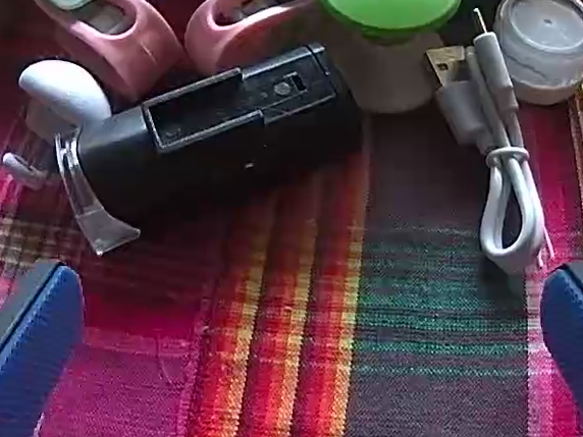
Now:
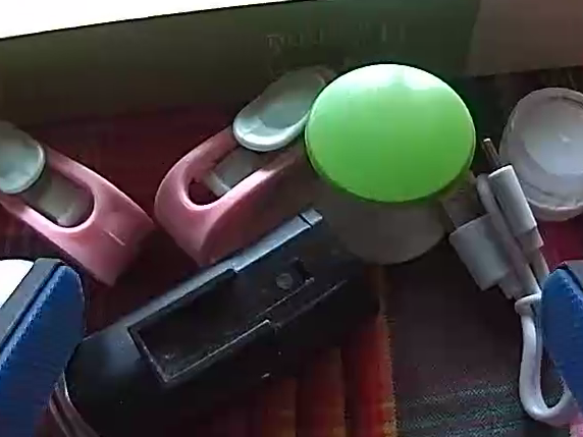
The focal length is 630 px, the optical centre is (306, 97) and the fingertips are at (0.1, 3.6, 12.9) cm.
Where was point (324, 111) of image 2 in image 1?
out of view
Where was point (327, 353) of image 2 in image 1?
[310, 176]
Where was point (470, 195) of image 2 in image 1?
[459, 65]
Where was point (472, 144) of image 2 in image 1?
out of view
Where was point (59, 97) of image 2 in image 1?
out of view
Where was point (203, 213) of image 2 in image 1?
[223, 32]
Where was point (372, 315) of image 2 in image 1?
[355, 153]
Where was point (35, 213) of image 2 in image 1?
[84, 25]
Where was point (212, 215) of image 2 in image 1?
[230, 33]
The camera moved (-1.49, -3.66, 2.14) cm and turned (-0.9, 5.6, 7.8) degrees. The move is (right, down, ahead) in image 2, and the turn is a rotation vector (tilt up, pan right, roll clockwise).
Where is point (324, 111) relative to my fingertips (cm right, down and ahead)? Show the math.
Match in image 1: out of view, so can't triangulate
Estimated depth ≈ 12.3 cm
Right of the camera = (x - centre x) * depth / focal length = (324 - 306) * 12.3 / 630 = 0.4 cm
Down from the camera = (y - centre y) * depth / focal length = (111 - 97) * 12.3 / 630 = 0.3 cm
Offset = (right, down, depth) - fingertips = (0.4, 0.3, 12.3) - (0.1, 3.6, 12.9) = (0.3, -3.3, -0.6) cm
Would closing now pinch that exact spot? no
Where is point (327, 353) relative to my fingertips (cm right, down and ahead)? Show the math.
Match in image 1: (310, 176)
Lens distortion: too large to triangulate
Estimated depth ≈ 12.3 cm
Right of the camera ≈ 0.4 cm
Down from the camera ≈ 5.3 cm
Offset = (right, down, depth) - fingertips = (0.4, 5.3, 12.3) - (0.1, 3.6, 12.9) = (0.3, 1.7, -0.6) cm
Would closing now pinch that exact spot? maybe
